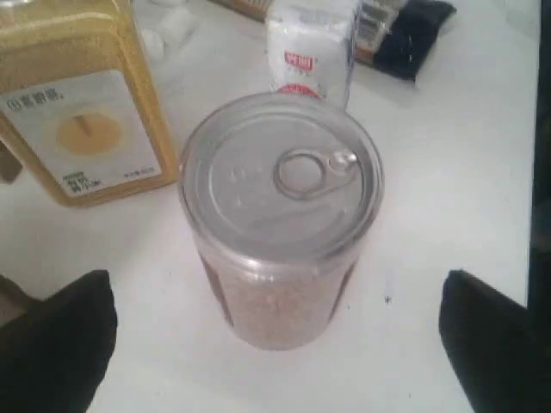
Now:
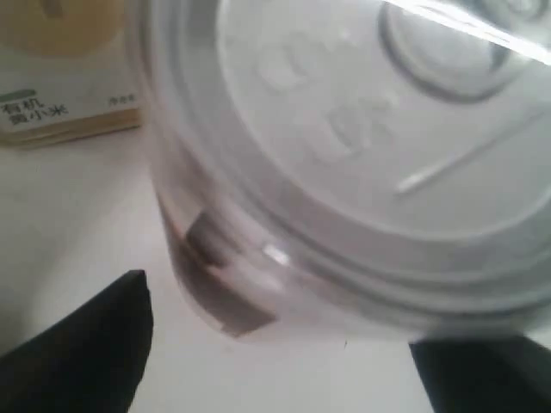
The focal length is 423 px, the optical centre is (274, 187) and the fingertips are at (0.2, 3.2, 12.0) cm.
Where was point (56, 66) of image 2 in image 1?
[93, 158]
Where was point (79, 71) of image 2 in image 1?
[105, 160]
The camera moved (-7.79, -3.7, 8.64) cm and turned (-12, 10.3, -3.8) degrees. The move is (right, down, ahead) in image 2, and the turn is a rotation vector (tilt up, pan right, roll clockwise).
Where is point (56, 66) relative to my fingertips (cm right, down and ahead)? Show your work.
Same point in image 1: (93, 158)
Lens distortion: small
Corrected for the turn = (93, 158) rotated by (12, -10.3, 3.8) degrees = (-10, 41)
Shift in x = -10 − 56 = -66 px
Pixels from centre = -10 − 274 = -284 px
Depth = (focal length × move right − pixels from centre × move ahead) / shift = (423 × (-7.79) − (-284) × 8.64) / (-66) = (-3295.17 − (-2453.76)) / (-66) = -841.41 / (-66) = 12.7 cm
Right of the camera = (x − centre x) × depth / focal length = (56 − 274) × 12.7 / 423 = -6.5 cm
Down from the camera = (y − centre y) × depth / focal length = (66 − 187) × 12.7 / 423 = -3.6 cm
From the fingertips = (right, down, depth) − fingertips = (-6.5, -3.6, 12.7) − (0.2, 3.2, 12.0) = (-6.7, -6.8, 0.7) cm
Between the fingers? no
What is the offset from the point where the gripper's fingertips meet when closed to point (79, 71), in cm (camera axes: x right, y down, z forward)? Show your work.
Same point in image 1: (105, 160)
Lens distortion: small
Corrected for the turn = (105, 160) rotated by (12, -10.3, 3.8) degrees = (5, 45)
Shift in x = 5 − 79 = -74 px
Pixels from centre = 5 − 274 = -269 px
Depth = (focal length × move right − pixels from centre × move ahead) / shift = (423 × (-7.79) − (-269) × 8.64) / (-74) = (-3295.17 − (-2324.16)) / (-74) = -971.01 / (-74) = 13.1 cm
Right of the camera = (x − centre x) × depth / focal length = (79 − 274) × 13.1 / 423 = -6.0 cm
Down from the camera = (y − centre y) × depth / focal length = (71 − 187) × 13.1 / 423 = -3.6 cm
From the fingertips = (right, down, depth) − fingertips = (-6.0, -3.6, 13.1) − (0.2, 3.2, 12.0) = (-6.2, -6.8, 1.1) cm
Between the fingers? no
